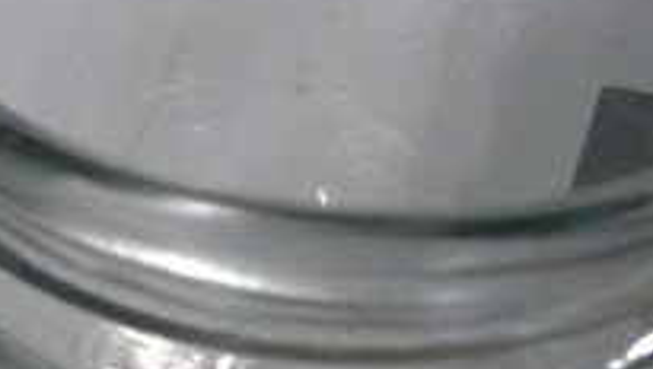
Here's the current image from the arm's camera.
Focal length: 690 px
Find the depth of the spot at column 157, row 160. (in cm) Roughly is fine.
Roughly 21 centimeters.
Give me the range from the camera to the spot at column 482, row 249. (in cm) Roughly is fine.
It's about 8 centimeters away.
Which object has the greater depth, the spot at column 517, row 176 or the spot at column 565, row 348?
The spot at column 517, row 176, I'd say.
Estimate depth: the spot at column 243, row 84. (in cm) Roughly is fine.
Maybe 23 centimeters.
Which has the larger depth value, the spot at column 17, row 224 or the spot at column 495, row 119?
The spot at column 495, row 119, I'd say.
